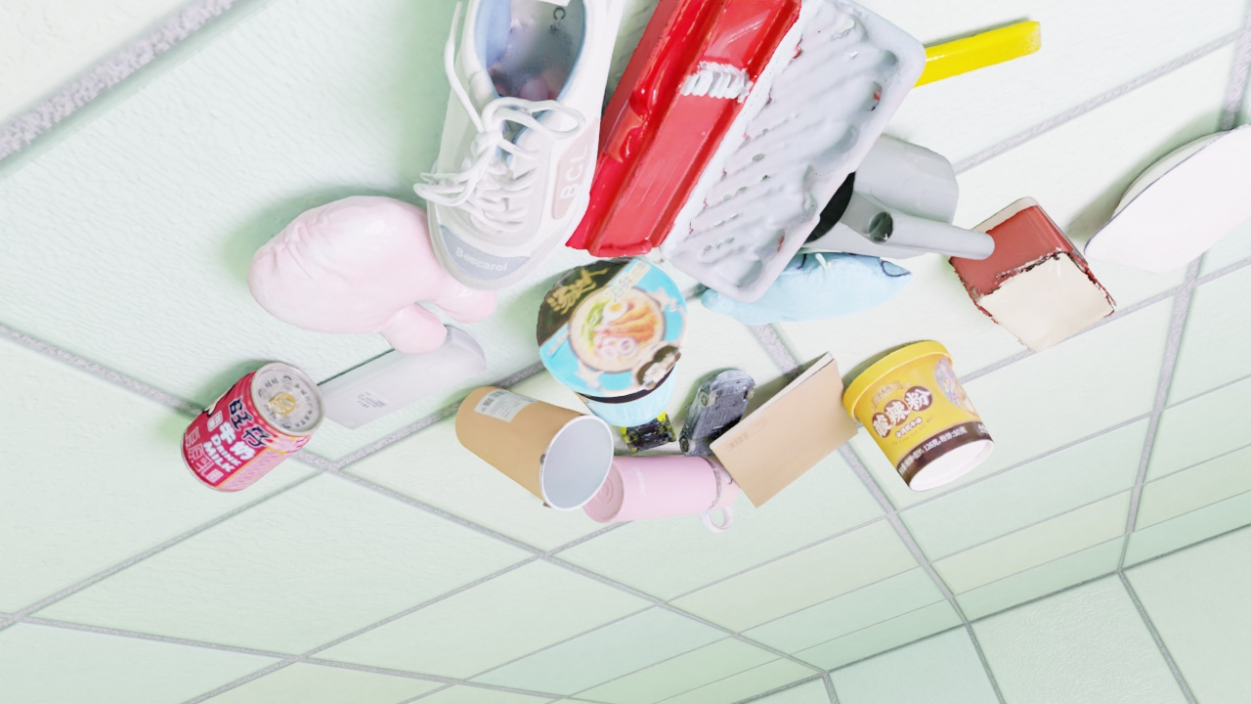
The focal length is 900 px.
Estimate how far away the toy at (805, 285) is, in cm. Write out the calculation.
Edges: (700, 297), (911, 278)
Actual size: about 15.9 cm
Size in the image = sqrt((911 - 700)^2 + (297 - 278)^2) = 212 px
Depth = focal length * actual size / size in the image = 900 * 15.9 / 212 = 67.5 cm
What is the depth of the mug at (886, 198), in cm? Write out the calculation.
Edges: (814, 229), (995, 245)
Actual size: about 11.8 cm
Size in the image = sqrt((995 - 814)^2 + (245 - 229)^2) = 182 px
Depth = focal length * actual size / size in the image = 900 * 11.8 / 182 = 58.4 cm
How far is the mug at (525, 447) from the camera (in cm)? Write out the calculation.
Edges: (455, 421), (611, 468)
Actual size: about 13.3 cm
Size in the image = sqrt((611 - 455)^2 + (468 - 421)^2) = 163 px
Depth = focal length * actual size / size in the image = 900 * 13.3 / 163 = 73.4 cm
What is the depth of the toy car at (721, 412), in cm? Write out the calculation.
Edges: (736, 369), (691, 455)
Actual size: about 9.6 cm
Size in the image = sqrt((736 - 691)^2 + (455 - 369)^2) = 97 px
Depth = focal length * actual size / size in the image = 900 * 9.6 / 97 = 89.1 cm
